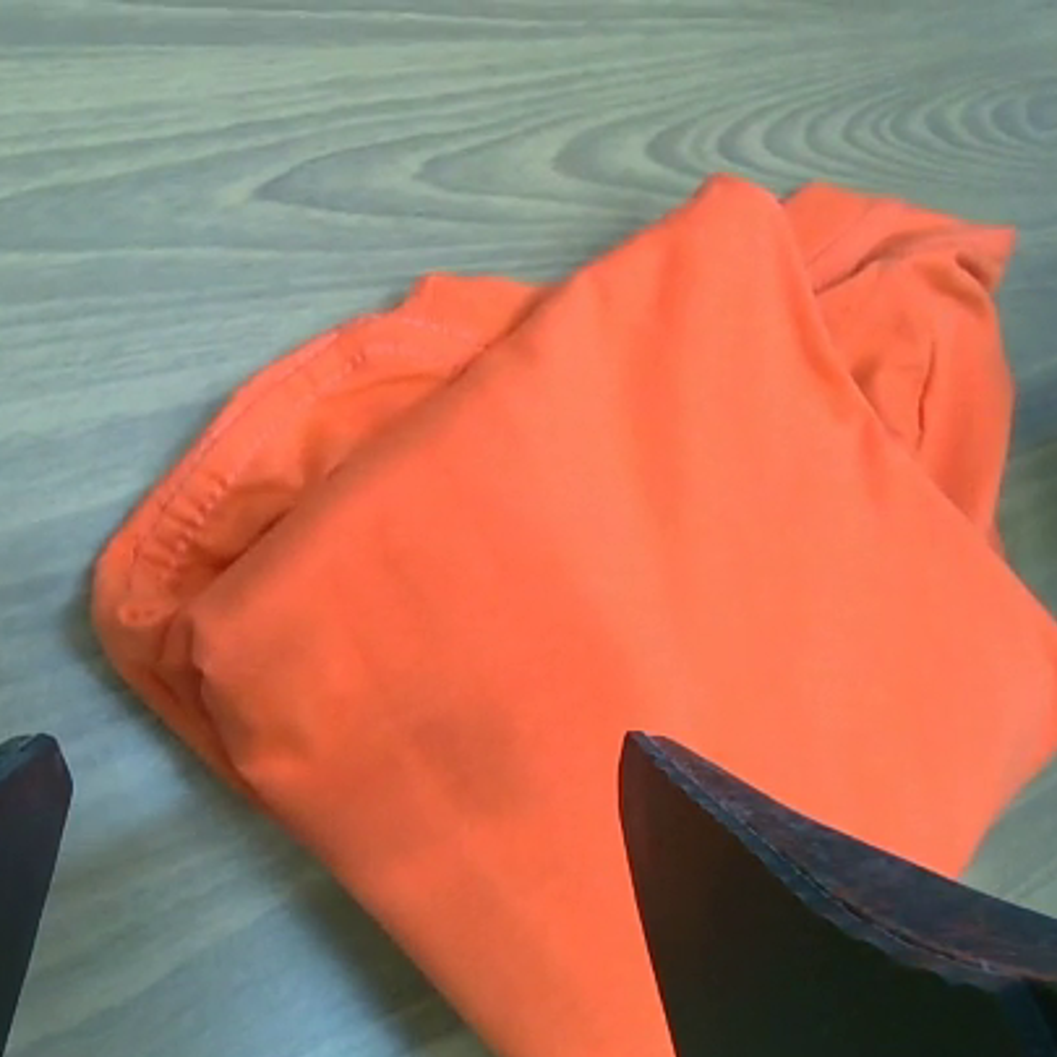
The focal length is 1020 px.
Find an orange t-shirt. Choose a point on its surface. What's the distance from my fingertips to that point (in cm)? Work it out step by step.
Where the fingertips would meet: at (340, 752), depth: about 14.9 cm
Orange t-shirt: at (672, 494), depth: about 24.8 cm
Ahead = object depth - fingertip depth = 24.8 - 14.9 = 9.9 cm
Right of the fingertips: about 7.7 cm
Down from the fingertips: about -5.2 cm
Straight-line distance = sqrt(ahead^2 + right^2 + down^2) = sqrt(9.9^2 + 7.7^2 + (-5.2)^2) = 13.6 cm
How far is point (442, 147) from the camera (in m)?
0.26
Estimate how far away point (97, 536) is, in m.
0.21
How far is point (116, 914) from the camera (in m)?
0.20
